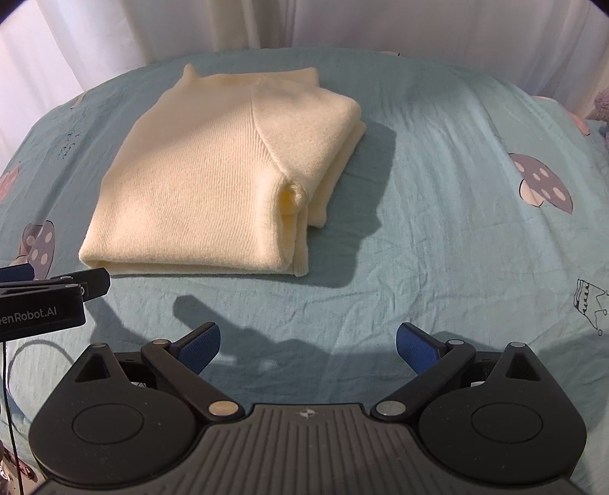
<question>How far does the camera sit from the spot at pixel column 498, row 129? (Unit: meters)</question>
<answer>0.269 metres</answer>
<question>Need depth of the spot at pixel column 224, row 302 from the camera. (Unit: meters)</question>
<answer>0.189 metres</answer>
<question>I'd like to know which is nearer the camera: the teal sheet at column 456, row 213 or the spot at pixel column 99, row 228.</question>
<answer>the spot at pixel column 99, row 228</answer>
